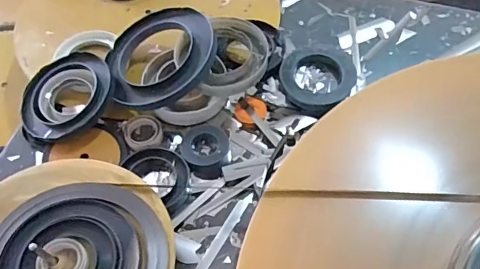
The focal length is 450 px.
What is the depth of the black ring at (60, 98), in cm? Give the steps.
Edges: (22, 98), (110, 98)
Actual size: about 13.7 cm
Size in pixels = 110 - 22 = 88 px
Depth = focal length * actual size / size in pixels = 450 * 13.7 / 88 = 70.1 cm
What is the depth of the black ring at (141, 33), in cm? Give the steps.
Edges: (107, 59), (213, 59)
Actual size: about 16.8 cm
Size in pixels = 213 - 107 = 106 px
Depth = focal length * actual size / size in pixels = 450 * 16.8 / 106 = 71.3 cm
